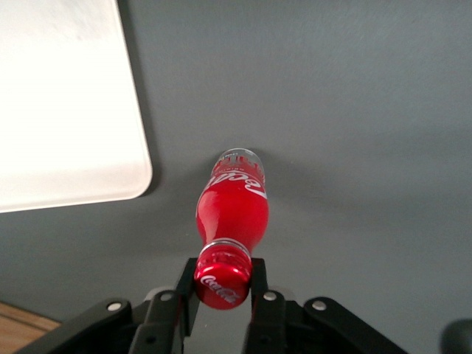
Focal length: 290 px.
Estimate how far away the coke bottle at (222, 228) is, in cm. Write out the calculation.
True size ≈ 4.4 cm
Edges: (197, 227), (265, 230)
Size in the image = sqrt((265 - 197)^2 + (230 - 227)^2) = 68 px
Distance = focal length * true size / size in the image = 290 * 4.4 / 68 = 18.8 cm
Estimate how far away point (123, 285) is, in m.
0.367
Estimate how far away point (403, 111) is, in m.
0.300
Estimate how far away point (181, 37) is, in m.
0.283
